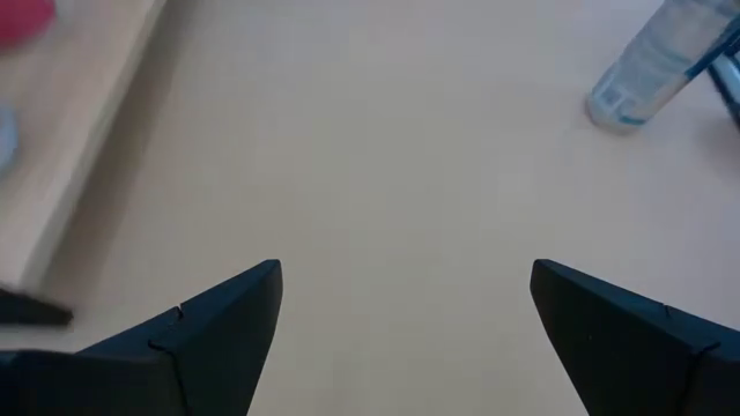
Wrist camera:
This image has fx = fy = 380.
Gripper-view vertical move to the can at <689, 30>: up
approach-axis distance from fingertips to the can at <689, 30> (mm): 177
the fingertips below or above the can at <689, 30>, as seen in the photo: below
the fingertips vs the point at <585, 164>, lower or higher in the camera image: lower
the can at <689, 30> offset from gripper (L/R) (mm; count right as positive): 199
